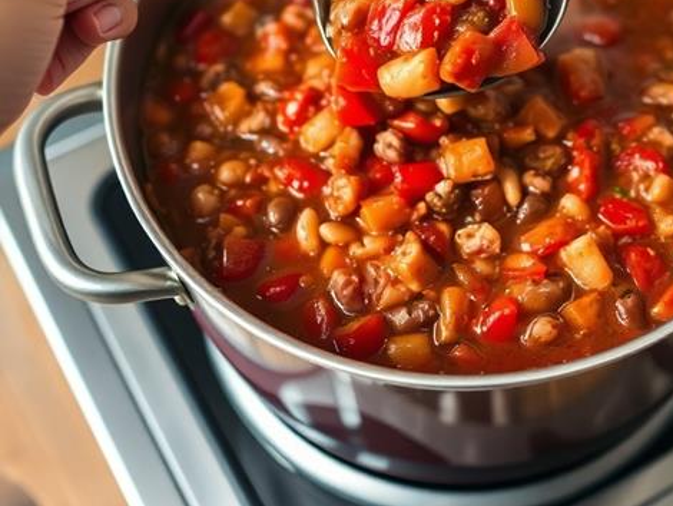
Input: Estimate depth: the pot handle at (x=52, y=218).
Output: 70.9 cm.
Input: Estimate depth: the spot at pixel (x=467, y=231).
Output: 75.2 cm.
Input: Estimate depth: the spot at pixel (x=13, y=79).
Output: 66.9 cm.
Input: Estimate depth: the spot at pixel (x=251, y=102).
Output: 81.7 cm.
